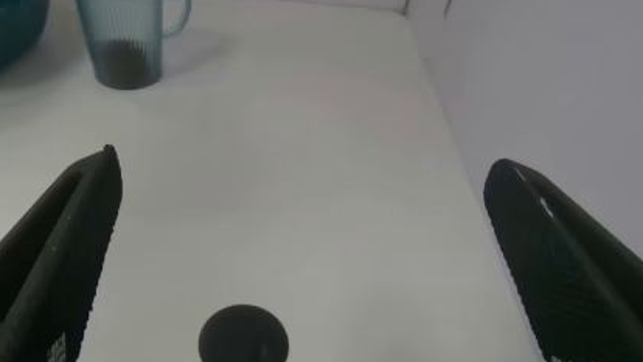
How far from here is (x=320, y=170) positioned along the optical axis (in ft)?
1.50

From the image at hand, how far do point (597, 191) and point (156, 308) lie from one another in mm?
288

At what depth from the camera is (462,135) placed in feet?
1.66

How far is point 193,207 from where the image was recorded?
1.308 feet

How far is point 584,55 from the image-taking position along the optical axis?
0.35 meters

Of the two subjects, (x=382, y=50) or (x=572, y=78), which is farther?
(x=382, y=50)

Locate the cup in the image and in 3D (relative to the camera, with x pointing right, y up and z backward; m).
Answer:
[128, 19], at (-0.176, 0.147, -0.445)

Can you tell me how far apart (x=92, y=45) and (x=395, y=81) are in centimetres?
32.6

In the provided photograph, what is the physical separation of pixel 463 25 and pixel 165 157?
32.5 cm

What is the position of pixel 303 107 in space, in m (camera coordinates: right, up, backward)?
(-0.020, 0.075, -0.522)

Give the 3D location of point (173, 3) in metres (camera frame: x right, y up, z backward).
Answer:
(-0.195, 0.232, -0.647)

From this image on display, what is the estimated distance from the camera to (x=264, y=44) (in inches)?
23.82

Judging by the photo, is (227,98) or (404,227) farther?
(227,98)

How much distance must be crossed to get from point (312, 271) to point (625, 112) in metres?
0.22

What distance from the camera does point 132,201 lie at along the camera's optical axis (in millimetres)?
392

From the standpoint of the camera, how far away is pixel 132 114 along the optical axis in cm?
47.3

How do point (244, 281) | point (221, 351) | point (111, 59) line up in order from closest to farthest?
point (221, 351) → point (244, 281) → point (111, 59)

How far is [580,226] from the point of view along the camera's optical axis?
10.2cm
